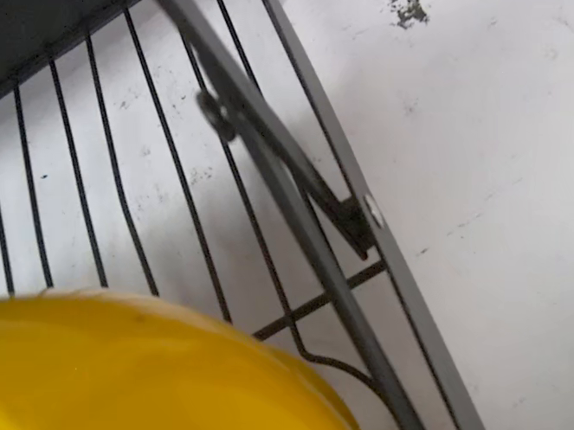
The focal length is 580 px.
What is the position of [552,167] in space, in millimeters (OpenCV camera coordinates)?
(83, -14, 174)

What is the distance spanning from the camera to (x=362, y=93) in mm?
218

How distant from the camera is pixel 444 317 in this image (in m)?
0.169

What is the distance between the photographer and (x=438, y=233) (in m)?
0.182

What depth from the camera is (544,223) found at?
6.59 inches

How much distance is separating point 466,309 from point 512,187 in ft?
0.130

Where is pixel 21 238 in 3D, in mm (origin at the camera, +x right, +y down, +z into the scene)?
(-104, 12, 261)

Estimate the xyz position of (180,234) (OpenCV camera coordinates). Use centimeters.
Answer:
(-3.7, 0.9, 22.7)

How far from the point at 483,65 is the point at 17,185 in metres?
0.195

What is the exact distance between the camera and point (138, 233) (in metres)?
0.236

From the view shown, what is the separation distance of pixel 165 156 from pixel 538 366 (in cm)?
16.1

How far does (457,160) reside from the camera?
0.190 m

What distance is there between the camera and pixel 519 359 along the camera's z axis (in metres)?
0.154

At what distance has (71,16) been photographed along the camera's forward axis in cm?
26.8

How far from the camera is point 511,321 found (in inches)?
6.28

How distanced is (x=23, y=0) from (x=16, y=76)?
33 mm
